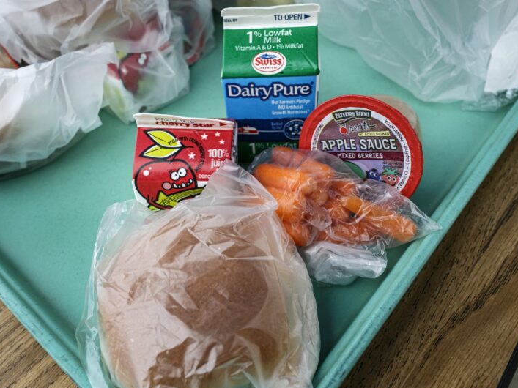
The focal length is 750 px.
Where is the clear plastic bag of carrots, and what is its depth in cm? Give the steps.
Location: (337, 214)
Endpoints: (253, 161), (394, 246)
Size in pixels = √((394 − 253)² + (246 − 161)²) = 165 px
Actual size ≈ 10.9 cm
Distance from the camera = focal length × actual size / size in pixels = 750 × 10.9 / 165 = 49.5 cm
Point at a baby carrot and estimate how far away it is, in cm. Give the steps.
Location: (382, 218)
Endpoints: (341, 198), (415, 236)
Size in pixels = √((415 − 341)² + (236 − 198)²) = 83 px
Actual size ≈ 5.5 cm
Distance from the camera = focal length × actual size / size in pixels = 750 × 5.5 / 83 = 49.7 cm
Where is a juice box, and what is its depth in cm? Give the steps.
Location: (178, 157)
Endpoints: (133, 187), (232, 120)
Size in pixels = √((232 − 133)² + (187 − 120)²) = 120 px
Actual size ≈ 8.2 cm
Distance from the camera = focal length × actual size / size in pixels = 750 × 8.2 / 120 = 51.2 cm
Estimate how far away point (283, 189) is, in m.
0.51
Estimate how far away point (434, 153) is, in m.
0.56
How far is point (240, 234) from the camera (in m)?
0.46
